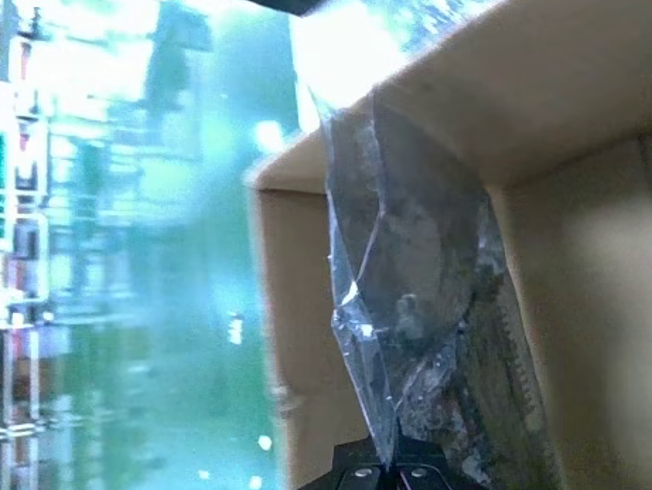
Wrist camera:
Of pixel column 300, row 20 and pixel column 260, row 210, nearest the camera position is pixel column 260, row 210.
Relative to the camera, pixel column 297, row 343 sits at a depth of 0.27 metres.
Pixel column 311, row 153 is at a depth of 0.25 metres.
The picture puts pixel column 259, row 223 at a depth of 0.28 metres.
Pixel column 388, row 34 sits 0.40 metres from the camera.
